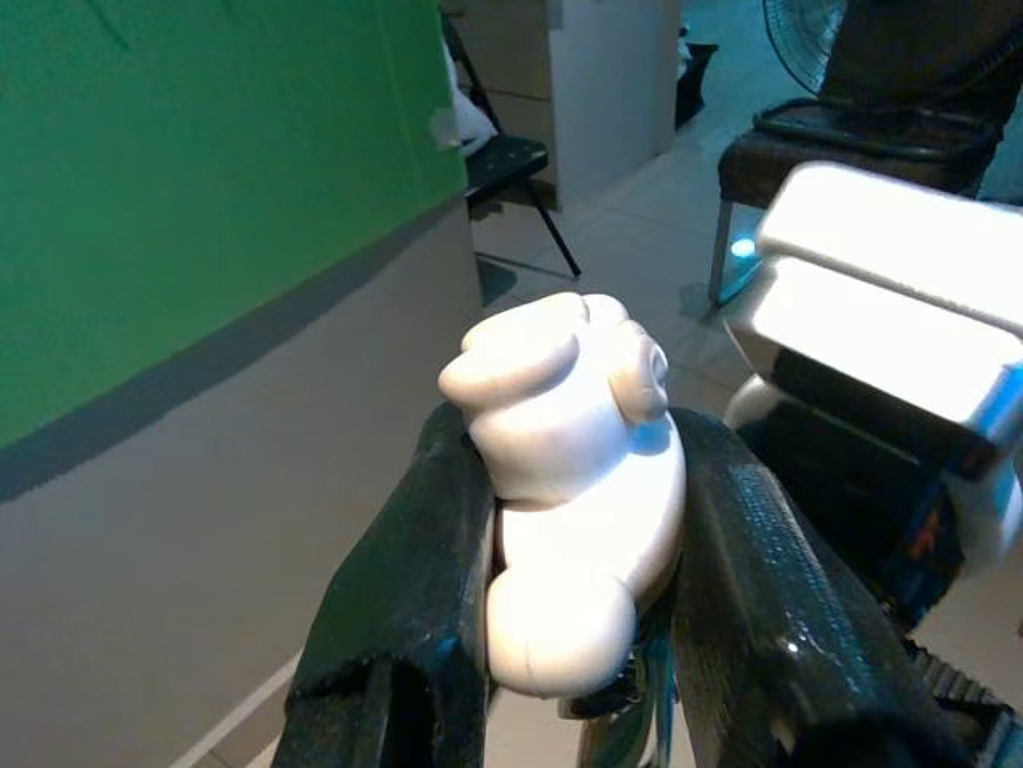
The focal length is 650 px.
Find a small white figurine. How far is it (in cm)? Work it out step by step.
Pixel: (555, 380)
Edges: (540, 300), (607, 681)
Apparent span = √((607 − 540)² + (681 − 300)²) = 387 px
Physical span ≈ 4.7 cm
Depth = focal length × physical span ÷ apparent span = 650 × 4.7 ÷ 387 = 7.9 cm
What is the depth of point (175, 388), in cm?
56.1
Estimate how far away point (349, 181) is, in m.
0.632
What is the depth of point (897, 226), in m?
0.092
